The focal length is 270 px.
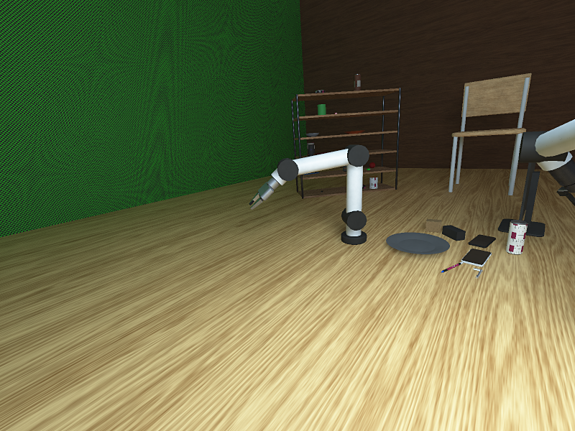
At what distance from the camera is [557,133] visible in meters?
0.746

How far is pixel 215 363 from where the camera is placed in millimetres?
660

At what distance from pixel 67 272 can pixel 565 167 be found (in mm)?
1960

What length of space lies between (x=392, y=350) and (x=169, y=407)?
51.5 centimetres

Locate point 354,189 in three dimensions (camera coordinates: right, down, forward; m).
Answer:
(0.310, -0.121, 1.246)

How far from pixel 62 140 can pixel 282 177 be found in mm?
1953

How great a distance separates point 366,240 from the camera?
1.319 m

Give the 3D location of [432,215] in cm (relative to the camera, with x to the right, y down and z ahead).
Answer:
(87.9, 0.2, 163.7)

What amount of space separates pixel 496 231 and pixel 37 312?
1.948 metres

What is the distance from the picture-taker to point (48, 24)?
1.933m

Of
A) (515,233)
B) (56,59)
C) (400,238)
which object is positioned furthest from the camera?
(56,59)

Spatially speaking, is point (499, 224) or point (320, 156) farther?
point (499, 224)

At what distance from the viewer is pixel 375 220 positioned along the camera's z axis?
163.6 centimetres

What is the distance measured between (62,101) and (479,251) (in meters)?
2.848

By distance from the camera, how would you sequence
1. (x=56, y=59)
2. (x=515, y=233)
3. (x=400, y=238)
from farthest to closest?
(x=56, y=59) > (x=400, y=238) > (x=515, y=233)

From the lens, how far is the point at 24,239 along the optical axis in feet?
5.827

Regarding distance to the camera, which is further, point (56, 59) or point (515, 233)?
point (56, 59)

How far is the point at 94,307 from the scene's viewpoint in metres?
0.940

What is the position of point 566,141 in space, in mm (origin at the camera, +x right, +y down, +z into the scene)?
(745, -199, 722)

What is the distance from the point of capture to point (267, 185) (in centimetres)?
124.6

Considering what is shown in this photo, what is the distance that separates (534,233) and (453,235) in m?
0.360

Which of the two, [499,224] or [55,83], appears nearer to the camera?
[499,224]

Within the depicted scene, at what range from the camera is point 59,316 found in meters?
0.901
